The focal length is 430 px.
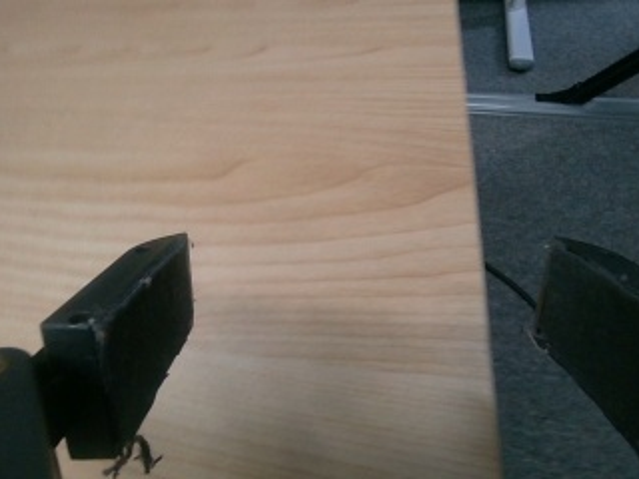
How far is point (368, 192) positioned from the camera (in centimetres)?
16.7

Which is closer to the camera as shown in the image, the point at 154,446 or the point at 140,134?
the point at 154,446

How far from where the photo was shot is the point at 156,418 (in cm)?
11.6

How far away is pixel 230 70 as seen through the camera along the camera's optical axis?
0.232 metres

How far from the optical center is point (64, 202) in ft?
0.569

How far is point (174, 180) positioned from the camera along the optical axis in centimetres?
17.8

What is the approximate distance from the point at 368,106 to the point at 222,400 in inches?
5.69

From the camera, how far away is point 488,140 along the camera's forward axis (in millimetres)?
1105

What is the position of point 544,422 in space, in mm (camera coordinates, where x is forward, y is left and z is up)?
(696, -364, -296)

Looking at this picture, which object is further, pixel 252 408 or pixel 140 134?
pixel 140 134

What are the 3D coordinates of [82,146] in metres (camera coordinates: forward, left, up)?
(0.197, 0.108, 0.042)

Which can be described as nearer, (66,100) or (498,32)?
(66,100)

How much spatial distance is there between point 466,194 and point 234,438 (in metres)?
0.115

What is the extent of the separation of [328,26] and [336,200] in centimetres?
14.6

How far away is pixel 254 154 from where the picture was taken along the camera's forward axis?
185 mm

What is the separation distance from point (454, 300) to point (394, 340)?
0.024 metres

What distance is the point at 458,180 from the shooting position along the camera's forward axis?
0.168m
